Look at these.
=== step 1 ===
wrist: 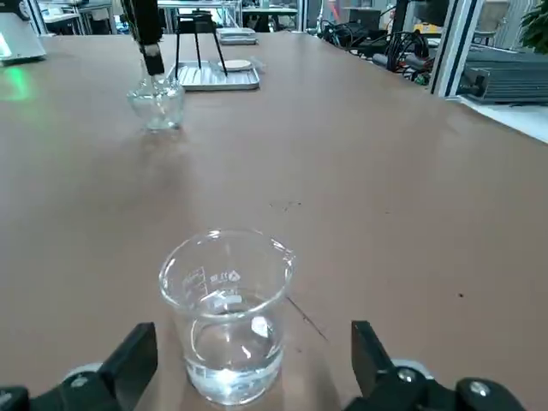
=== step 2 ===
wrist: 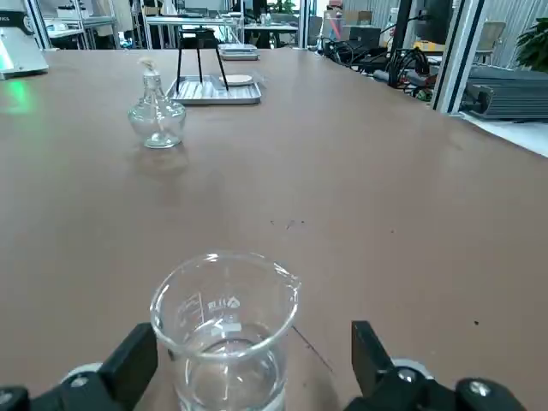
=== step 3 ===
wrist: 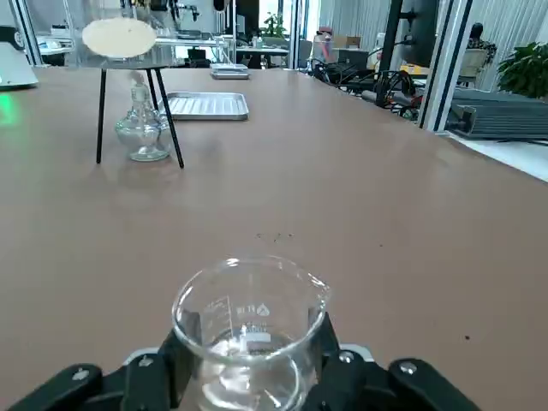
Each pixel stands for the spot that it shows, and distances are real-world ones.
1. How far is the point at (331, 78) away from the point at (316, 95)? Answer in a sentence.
That's roughly 373 millimeters.
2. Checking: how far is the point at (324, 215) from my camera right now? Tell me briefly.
Depth: 344 millimeters.
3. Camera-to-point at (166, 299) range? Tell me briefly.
228 millimeters.
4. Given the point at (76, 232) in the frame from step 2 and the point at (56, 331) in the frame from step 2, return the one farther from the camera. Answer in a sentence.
I'd go with the point at (76, 232) in the frame from step 2.
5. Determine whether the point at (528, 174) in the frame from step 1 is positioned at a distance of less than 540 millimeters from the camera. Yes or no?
Yes
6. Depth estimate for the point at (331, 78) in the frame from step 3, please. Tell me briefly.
Roughly 1320 millimeters from the viewpoint.
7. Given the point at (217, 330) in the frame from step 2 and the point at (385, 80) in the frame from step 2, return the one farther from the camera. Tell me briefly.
the point at (385, 80) in the frame from step 2
